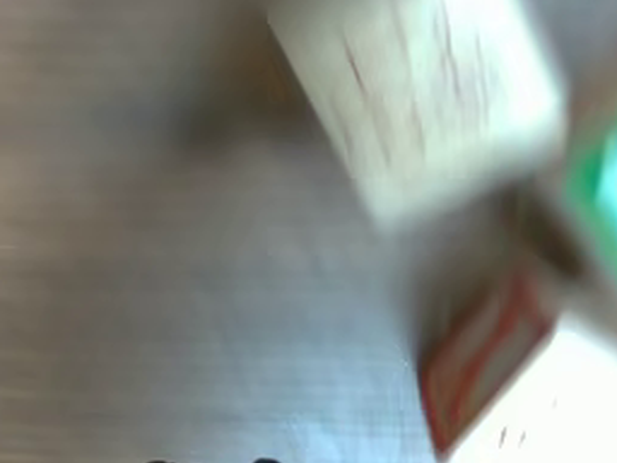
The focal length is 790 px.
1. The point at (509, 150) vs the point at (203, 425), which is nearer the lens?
The point at (509, 150)
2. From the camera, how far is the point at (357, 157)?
About 11.3 centimeters
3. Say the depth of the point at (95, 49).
About 13.7 centimeters
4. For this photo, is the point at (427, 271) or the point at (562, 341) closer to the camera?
The point at (562, 341)
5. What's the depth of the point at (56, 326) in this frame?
About 15.3 centimeters
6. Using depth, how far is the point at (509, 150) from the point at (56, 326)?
About 9.3 centimeters
